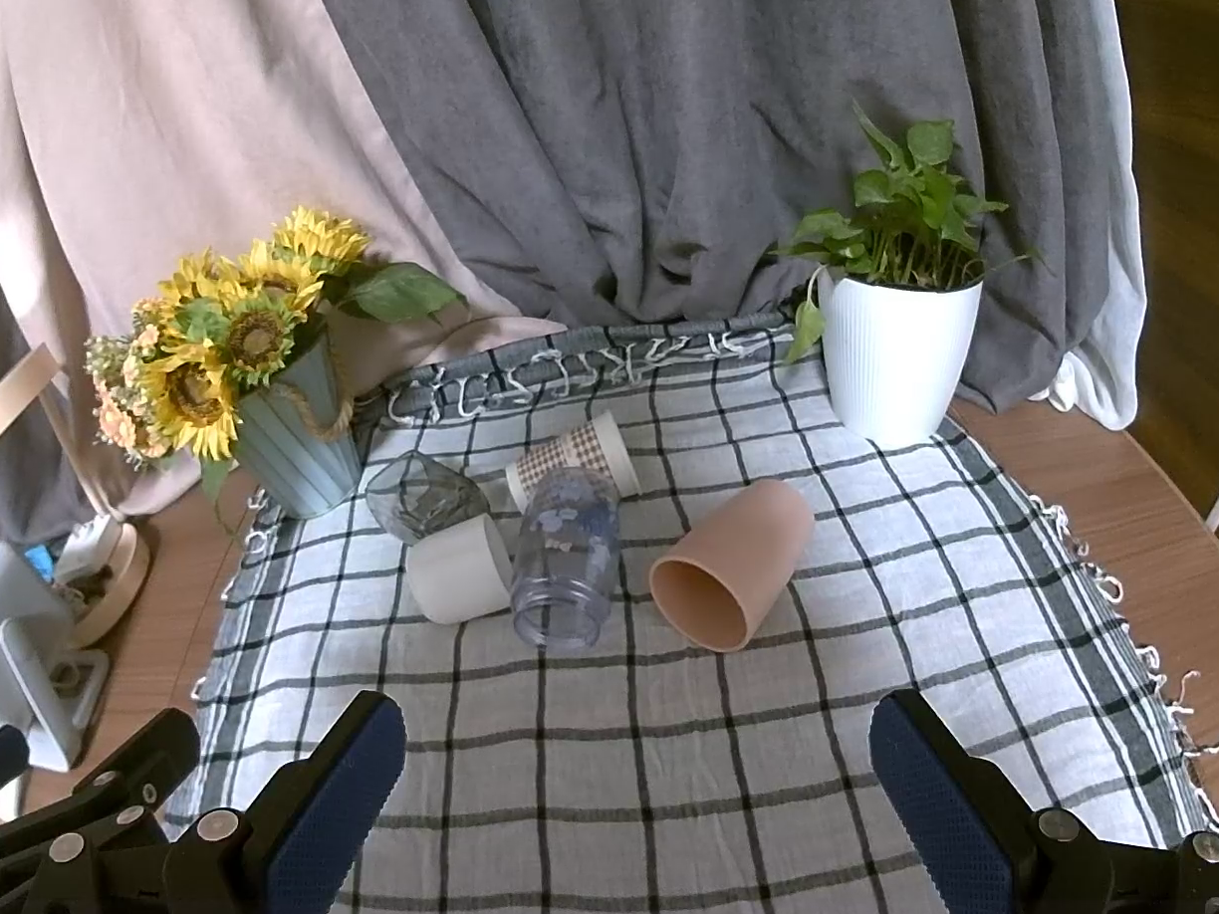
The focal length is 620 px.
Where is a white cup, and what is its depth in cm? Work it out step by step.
Position in the image: (461, 573)
Opposite edges: (444, 529), (480, 617)
Span in the image = sqrt((480 - 444)^2 + (617 - 529)^2) = 95 px
True span: about 6.5 cm
Distance = focal length * true span / span in the image = 620 * 6.5 / 95 = 42.4 cm
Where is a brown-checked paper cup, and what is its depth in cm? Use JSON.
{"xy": [569, 457], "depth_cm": 45.8}
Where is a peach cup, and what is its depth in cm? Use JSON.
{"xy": [733, 576], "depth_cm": 34.3}
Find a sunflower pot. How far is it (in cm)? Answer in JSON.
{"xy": [300, 449], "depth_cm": 49.0}
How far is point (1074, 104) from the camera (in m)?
0.308
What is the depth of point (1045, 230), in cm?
38.3
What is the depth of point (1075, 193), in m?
0.362
